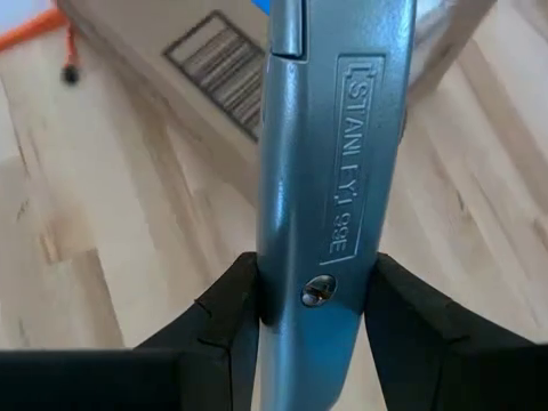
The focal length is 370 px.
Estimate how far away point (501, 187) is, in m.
0.329
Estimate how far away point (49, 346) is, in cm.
30.0
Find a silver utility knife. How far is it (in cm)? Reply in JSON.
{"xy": [338, 64], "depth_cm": 7.0}
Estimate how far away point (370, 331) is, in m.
0.093
